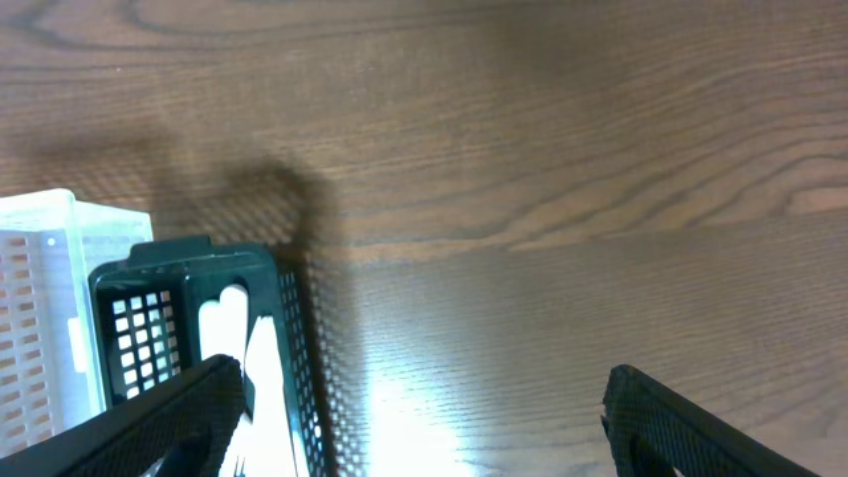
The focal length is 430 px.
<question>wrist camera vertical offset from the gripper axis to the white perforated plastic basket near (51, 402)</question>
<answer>20.4 cm down</answer>
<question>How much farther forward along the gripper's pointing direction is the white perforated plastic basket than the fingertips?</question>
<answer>approx. 19.4 cm</answer>
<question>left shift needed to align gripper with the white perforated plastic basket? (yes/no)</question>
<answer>yes</answer>
